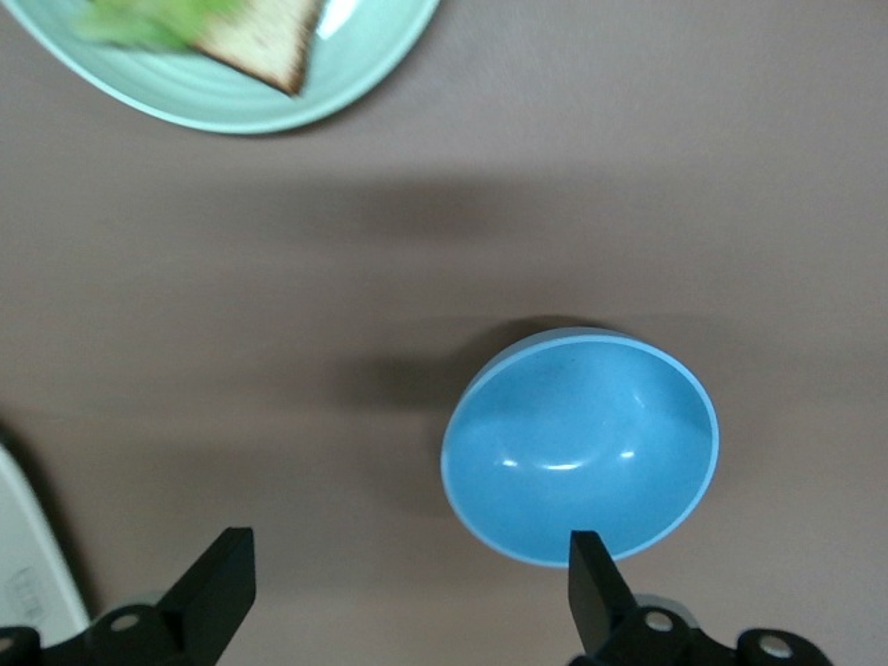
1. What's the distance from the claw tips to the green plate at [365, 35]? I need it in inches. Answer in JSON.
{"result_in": 8}
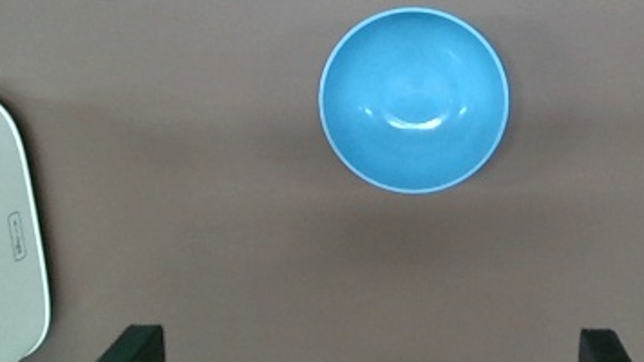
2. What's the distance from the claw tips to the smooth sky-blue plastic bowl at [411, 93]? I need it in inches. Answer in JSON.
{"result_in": 15}
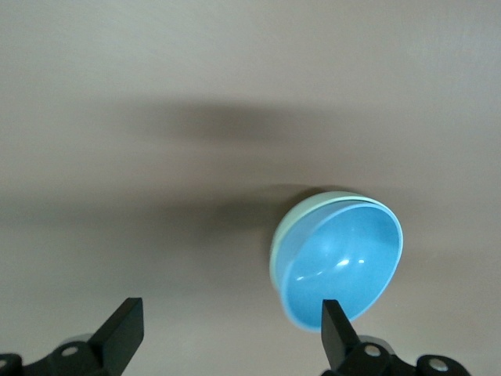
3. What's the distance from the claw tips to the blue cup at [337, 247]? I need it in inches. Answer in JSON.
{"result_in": 8}
